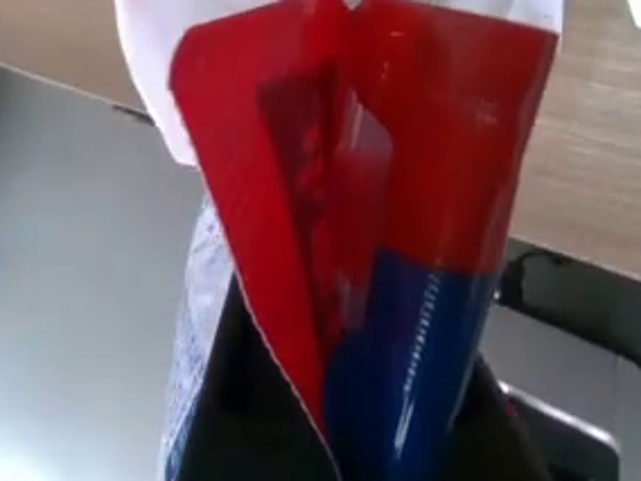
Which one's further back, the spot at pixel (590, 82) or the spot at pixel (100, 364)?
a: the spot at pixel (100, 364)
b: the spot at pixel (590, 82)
a
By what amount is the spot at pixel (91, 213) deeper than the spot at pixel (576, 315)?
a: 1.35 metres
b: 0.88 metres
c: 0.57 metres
c
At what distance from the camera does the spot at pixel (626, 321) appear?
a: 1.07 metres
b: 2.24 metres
a
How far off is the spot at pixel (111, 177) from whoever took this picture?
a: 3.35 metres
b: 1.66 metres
b
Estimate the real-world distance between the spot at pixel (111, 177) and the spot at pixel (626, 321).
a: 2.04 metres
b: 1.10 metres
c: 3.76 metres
b
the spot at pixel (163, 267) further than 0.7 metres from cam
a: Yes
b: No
a
